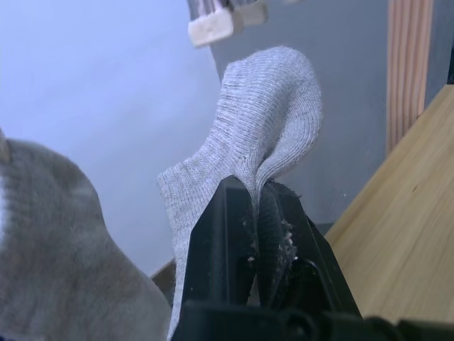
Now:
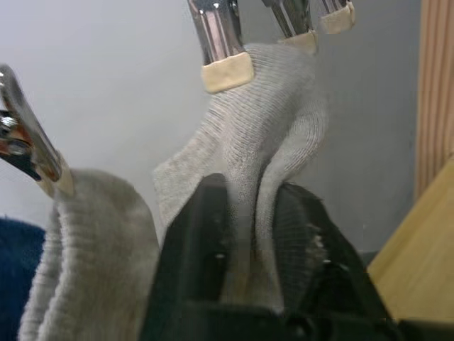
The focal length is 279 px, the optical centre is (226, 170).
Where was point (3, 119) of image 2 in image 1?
out of view
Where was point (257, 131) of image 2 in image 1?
moved
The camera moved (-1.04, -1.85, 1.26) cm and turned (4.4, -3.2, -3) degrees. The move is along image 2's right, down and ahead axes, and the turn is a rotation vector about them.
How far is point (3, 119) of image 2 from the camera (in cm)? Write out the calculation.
Same point in image 1: out of view, so can't triangulate
Depth by eye ≈ 9.8 cm
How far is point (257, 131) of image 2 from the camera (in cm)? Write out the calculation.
Same point in image 1: it moved, so can't triangulate
Depth by eye ≈ 9.4 cm
